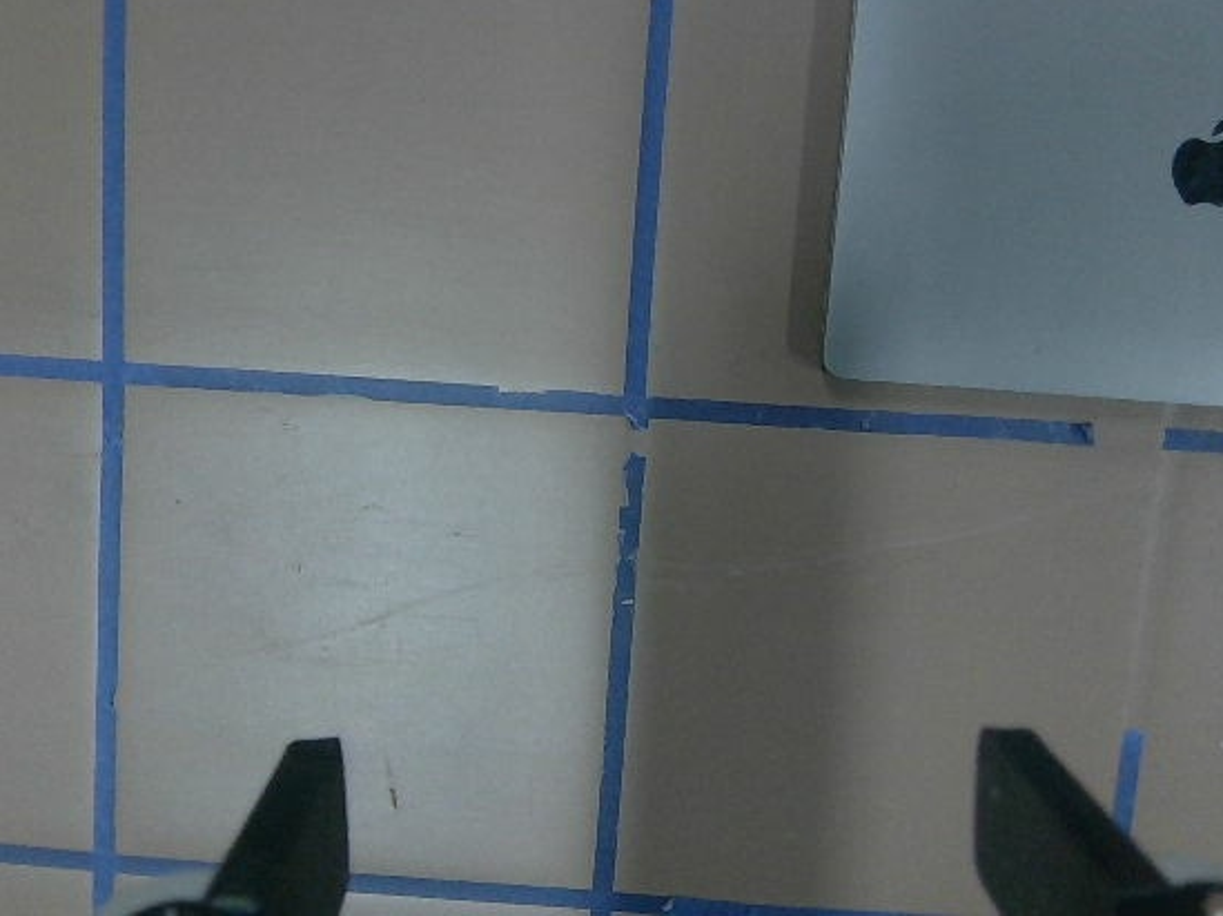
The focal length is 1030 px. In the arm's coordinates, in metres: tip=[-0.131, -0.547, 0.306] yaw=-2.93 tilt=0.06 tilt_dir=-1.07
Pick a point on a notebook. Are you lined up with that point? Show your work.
Notebook: at (1059, 139)
Spot straight below the gripper: (618, 469)
Offset right in the picture ≈ 0.192 m
Offset up in the picture ≈ 0.140 m
Picture right, in the arm's axes = (cos(yaw), sin(yaw)) = (cos(-2.93), sin(-2.93)) = (-0.978, -0.210)
Picture up, in the arm's axes = (-sin(yaw), cos(yaw)) = (0.210, -0.978)
Move = offset right · picture right + offset up · picture up = 0.192 · (-0.978, -0.210) + 0.140 · (0.210, -0.978) = (-0.158, -0.177) m
Target = tip + move = (-0.131, -0.547) + (-0.158, -0.177) = (-0.289, -0.724) m
Distance to move = √((-0.158)² + (-0.177)²) = 0.237 m
Lined up (within 0.02 m)? 0.237 ≥ 0.02, so no
